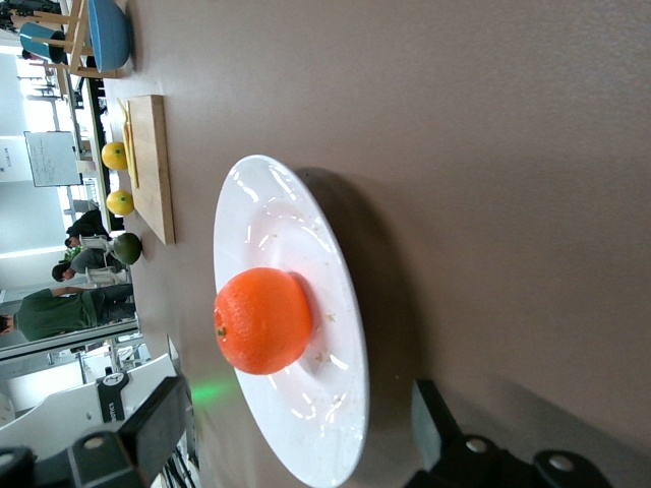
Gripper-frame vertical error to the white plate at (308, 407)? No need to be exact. Just 72 mm down.
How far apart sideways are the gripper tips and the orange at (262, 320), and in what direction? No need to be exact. 30 mm to the left, more or less.
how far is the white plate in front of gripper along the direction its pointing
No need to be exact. The white plate is 115 mm ahead.
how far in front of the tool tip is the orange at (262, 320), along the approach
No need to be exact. It's 90 mm.
